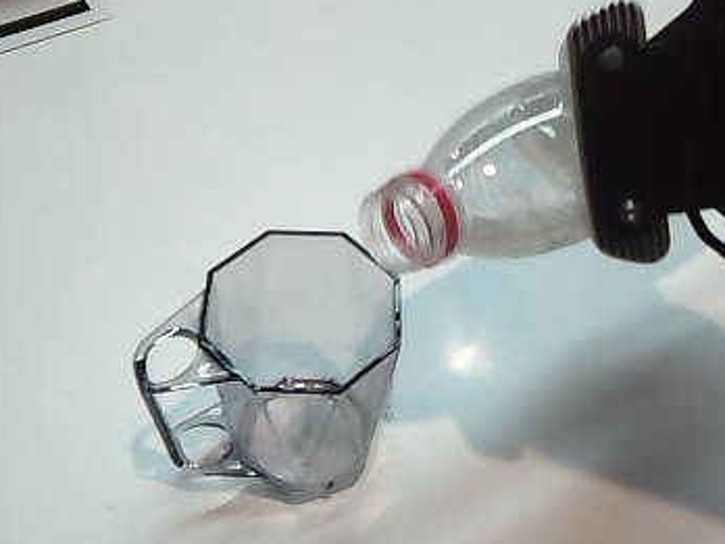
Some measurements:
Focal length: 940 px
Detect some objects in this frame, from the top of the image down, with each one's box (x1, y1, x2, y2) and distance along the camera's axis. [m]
1. red object: [383, 171, 460, 267], 0.321 m
2. clear plastic mug: [133, 231, 400, 498], 0.444 m

